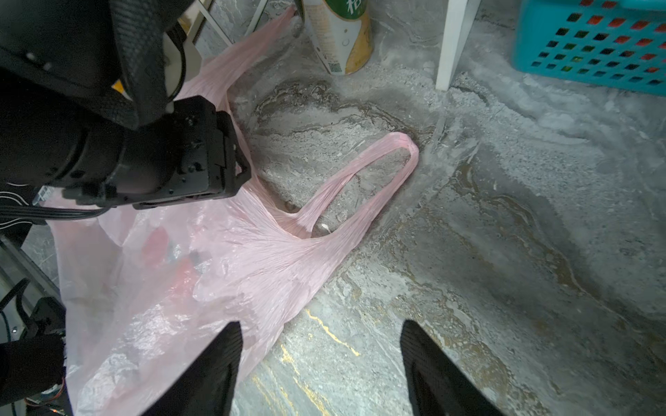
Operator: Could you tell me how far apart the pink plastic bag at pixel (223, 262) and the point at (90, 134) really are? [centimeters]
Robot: about 17.8 cm
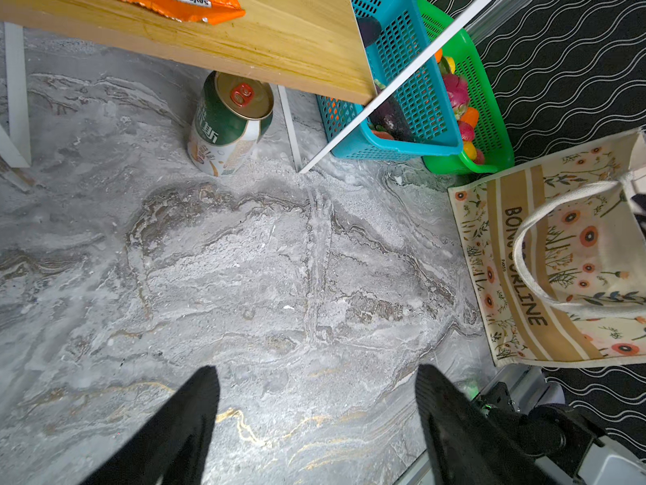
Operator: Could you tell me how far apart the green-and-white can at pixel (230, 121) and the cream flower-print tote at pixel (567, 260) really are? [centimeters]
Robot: about 56.1 cm
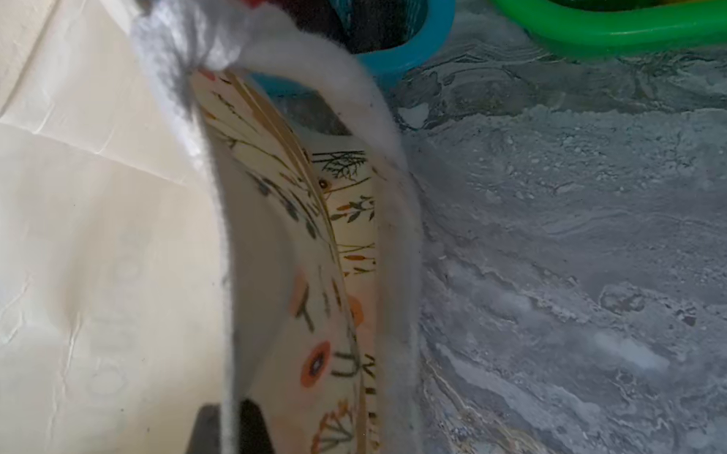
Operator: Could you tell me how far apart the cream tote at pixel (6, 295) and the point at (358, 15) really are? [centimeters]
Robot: about 28.7 cm
